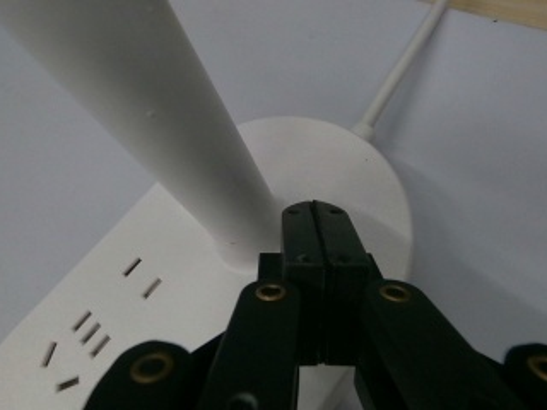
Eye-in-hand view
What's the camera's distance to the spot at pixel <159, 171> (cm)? About 8 centimeters from the camera.
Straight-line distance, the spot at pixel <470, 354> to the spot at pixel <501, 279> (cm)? Roughly 8 centimeters.
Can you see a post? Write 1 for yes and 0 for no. 1
